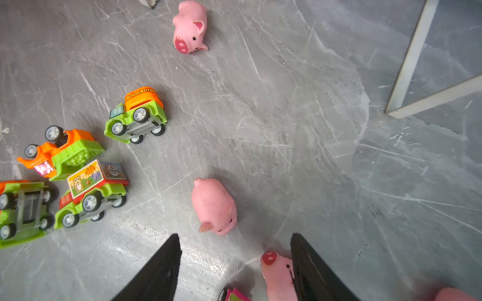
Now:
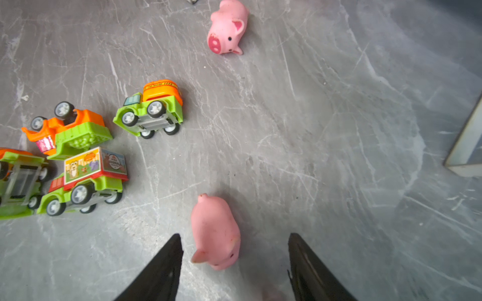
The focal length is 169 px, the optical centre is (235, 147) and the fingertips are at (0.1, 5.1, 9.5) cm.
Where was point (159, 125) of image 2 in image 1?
[146, 129]
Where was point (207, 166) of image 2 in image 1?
[196, 155]
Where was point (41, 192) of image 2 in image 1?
[48, 213]
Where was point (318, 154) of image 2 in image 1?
[288, 125]
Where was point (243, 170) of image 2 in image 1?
[228, 152]
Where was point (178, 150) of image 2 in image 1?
[168, 148]
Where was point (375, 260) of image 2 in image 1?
[343, 198]
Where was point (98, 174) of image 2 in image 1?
[102, 183]
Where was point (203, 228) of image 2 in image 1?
[204, 205]
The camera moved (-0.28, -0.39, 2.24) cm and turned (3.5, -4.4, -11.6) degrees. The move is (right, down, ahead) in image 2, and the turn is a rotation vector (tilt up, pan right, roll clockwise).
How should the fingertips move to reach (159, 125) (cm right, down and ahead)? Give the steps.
In image 1: (146, 129)
Lens distortion: small
Without the rotation = (146, 129) rotated by (-3.5, 4.4, 11.6) degrees = (167, 124)
Disparity in x = 167 − 159 = 8 px, too small to triangulate
Estimated depth ≈ 14.0 cm
Right of the camera ≈ -6.4 cm
Down from the camera ≈ -1.7 cm
Offset = (right, down, depth) − fingertips = (-6.4, -1.7, 14.0) − (0.1, 5.1, 9.5) = (-6.5, -6.8, 4.5) cm
Between the fingers? no
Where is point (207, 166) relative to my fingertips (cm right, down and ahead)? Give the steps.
In image 1: (196, 155)
Lens distortion: small
Without the rotation = (196, 155) rotated by (-3.5, 4.4, 11.6) degrees = (207, 158)
Disparity in y = 158 − 166 = -8 px, too small to triangulate
Estimated depth ≈ 14.7 cm
Right of the camera = (x − centre x) × depth ÷ focal length = (207 − 235) × 14.7 ÷ 169 = -2.4 cm
Down from the camera = (y − centre y) × depth ÷ focal length = (166 − 147) × 14.7 ÷ 169 = 1.7 cm
Offset = (right, down, depth) − fingertips = (-2.4, 1.7, 14.7) − (0.1, 5.1, 9.5) = (-2.5, -3.4, 5.2) cm
Between the fingers? no
